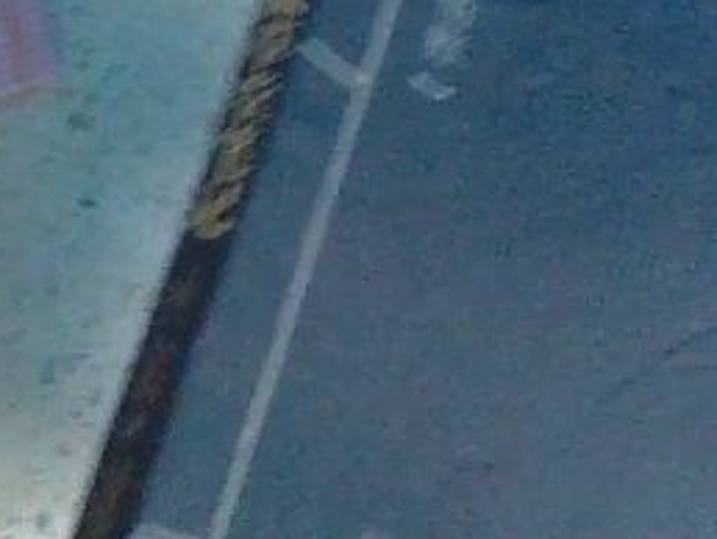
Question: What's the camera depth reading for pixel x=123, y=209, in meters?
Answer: 0.236 meters

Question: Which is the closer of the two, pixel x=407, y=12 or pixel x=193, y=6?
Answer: pixel x=407, y=12

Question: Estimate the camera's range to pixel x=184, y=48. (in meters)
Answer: 0.246 meters

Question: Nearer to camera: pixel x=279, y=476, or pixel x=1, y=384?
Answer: pixel x=279, y=476

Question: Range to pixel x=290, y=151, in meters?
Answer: 0.102 meters

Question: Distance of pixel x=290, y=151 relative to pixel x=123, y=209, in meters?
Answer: 0.141 meters

